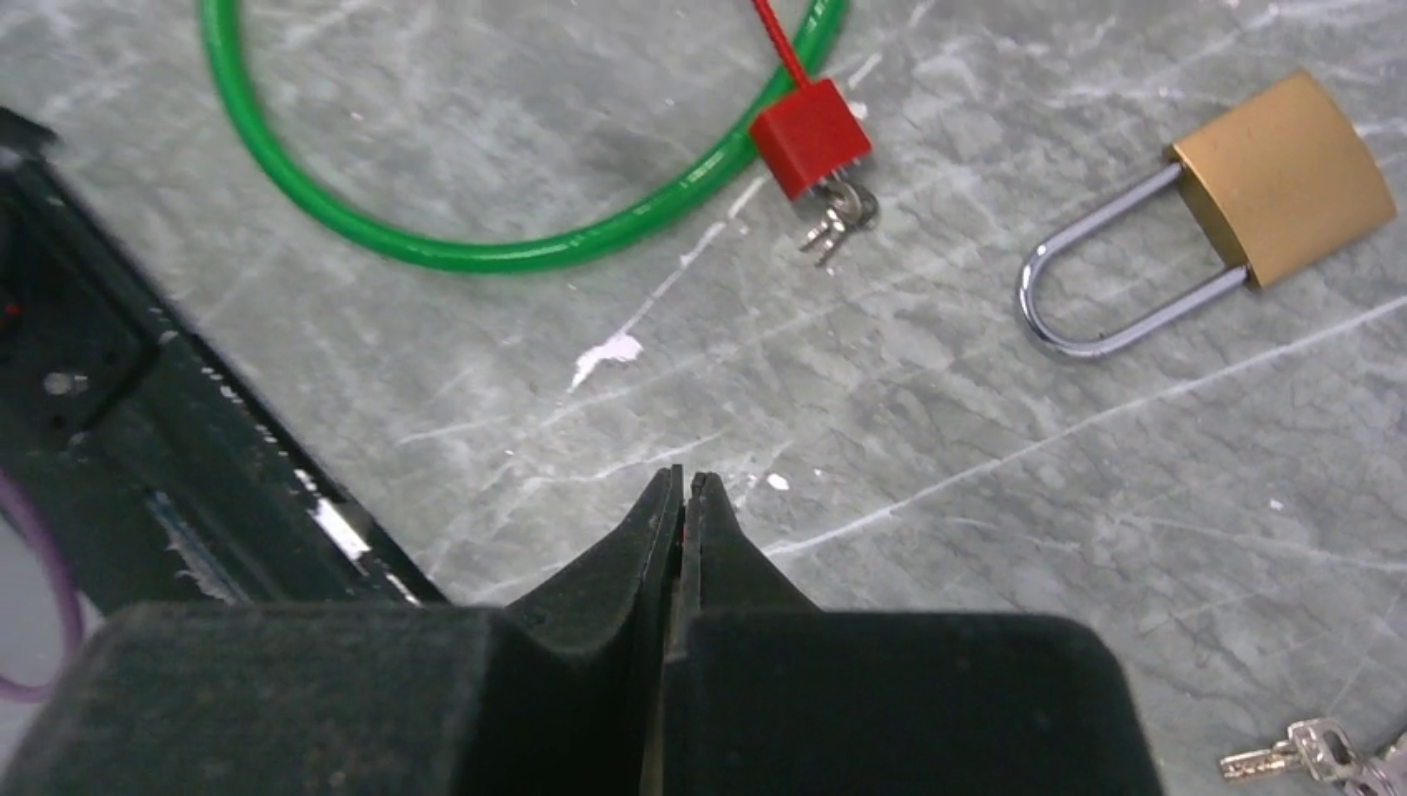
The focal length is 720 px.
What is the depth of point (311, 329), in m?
0.31
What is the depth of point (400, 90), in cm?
30.0
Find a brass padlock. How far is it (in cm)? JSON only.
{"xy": [1276, 178], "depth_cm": 23.2}
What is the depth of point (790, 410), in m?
0.27
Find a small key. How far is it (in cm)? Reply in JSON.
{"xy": [1316, 753], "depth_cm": 24.3}
